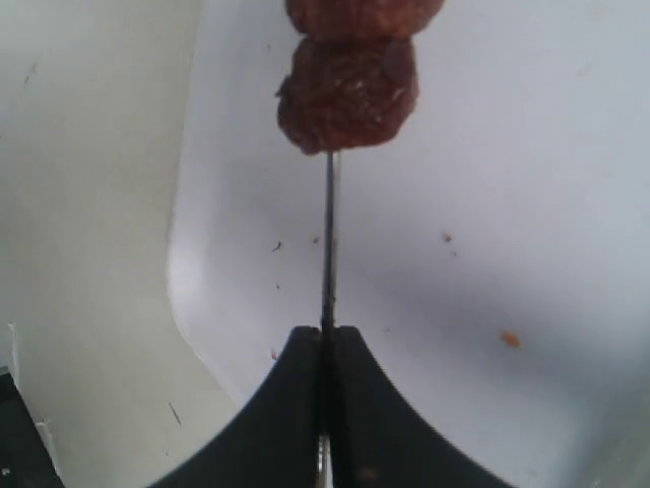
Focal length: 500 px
Give a pixel on the rod, and its distance along the optical axis in centimetres. Not visible? Then just say "null".
Answer:
[330, 245], 16.3 centimeters
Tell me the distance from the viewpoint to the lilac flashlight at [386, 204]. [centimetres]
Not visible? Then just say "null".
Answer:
null
What's the length of the vector from the spot at [83, 445] to the spot at [72, 318], in centimetres?
Answer:
10.7 centimeters
